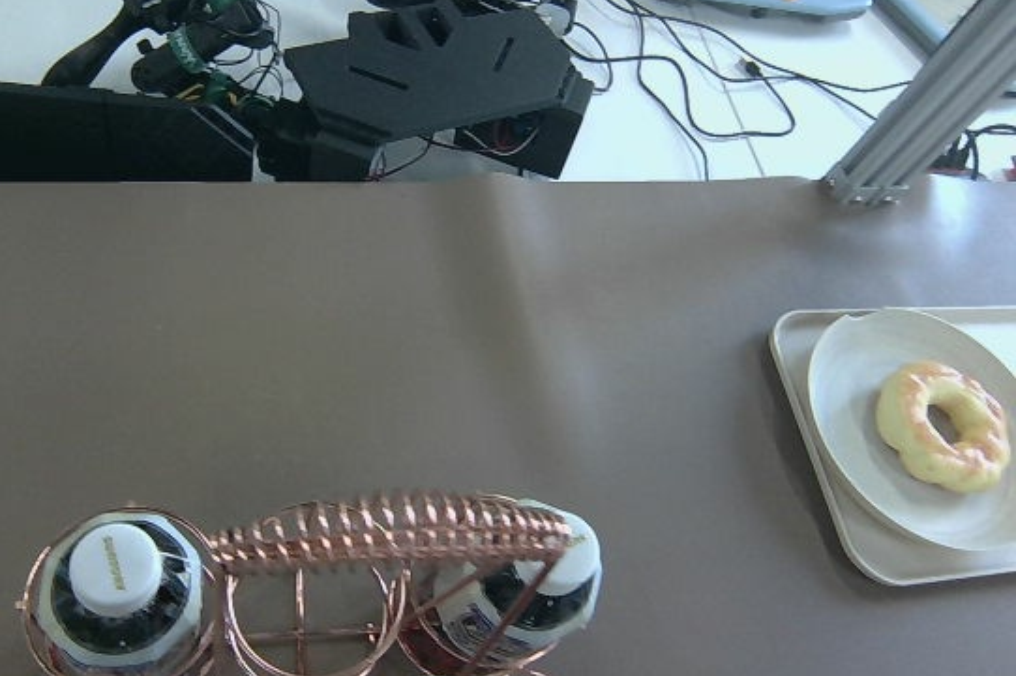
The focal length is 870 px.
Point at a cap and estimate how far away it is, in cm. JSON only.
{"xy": [113, 557], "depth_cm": 30.1}
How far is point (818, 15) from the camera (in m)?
1.071
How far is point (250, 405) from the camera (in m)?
0.573
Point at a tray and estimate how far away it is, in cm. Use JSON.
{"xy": [900, 560], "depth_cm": 60.8}
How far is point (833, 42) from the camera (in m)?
1.072
